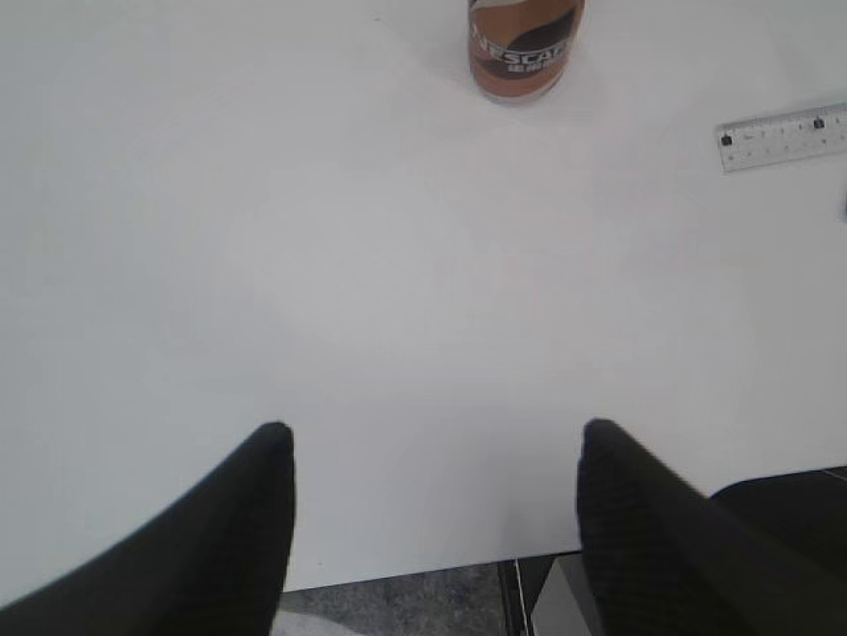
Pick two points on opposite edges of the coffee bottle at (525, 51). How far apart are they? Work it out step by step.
Actual size ≈ 5.1 cm
Edge pixels: (470, 51), (568, 51)
Size in pixels = 568 - 470 = 98 px
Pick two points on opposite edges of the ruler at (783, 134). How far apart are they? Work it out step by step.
Actual size ≈ 2.7 cm
Edge pixels: (780, 115), (788, 161)
Size in pixels = √((788 - 780)² + (161 - 115)²) = 47 px
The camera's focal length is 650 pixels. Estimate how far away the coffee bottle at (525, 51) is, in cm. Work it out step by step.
Depth = focal length × actual size / size in pixels = 650 × 5.1 / 98 = 33.8 cm
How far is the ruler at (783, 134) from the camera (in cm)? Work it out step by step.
Depth = focal length × actual size / size in pixels = 650 × 2.7 / 47 = 37.3 cm
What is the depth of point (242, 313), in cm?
39.5
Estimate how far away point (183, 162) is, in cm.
40.6
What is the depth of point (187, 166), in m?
0.405
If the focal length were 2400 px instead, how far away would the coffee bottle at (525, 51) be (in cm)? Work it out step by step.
Depth = focal length × actual size / size in pixels = 2400 × 5.1 / 98 = 124.9 cm
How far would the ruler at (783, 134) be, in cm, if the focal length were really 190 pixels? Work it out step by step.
Depth = focal length × actual size / size in pixels = 190 × 2.7 / 47 = 10.9 cm
